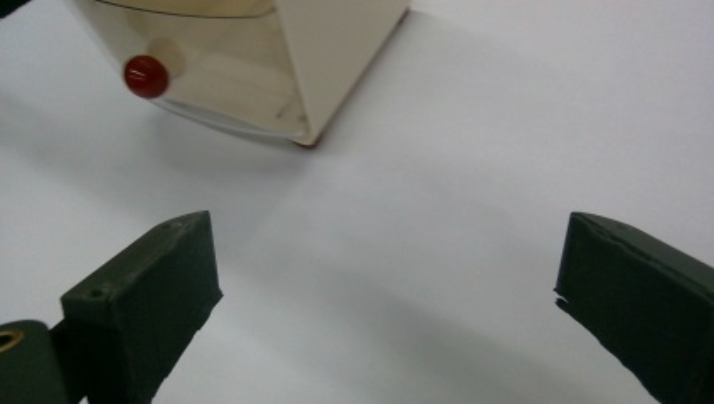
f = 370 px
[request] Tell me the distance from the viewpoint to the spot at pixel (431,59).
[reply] About 224 mm.
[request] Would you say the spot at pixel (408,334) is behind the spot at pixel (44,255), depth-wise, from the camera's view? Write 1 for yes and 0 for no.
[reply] 0
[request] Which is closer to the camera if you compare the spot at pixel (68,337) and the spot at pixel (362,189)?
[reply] The nearer one is the spot at pixel (68,337).
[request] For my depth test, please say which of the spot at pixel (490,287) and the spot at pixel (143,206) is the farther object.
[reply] The spot at pixel (143,206) is deeper.
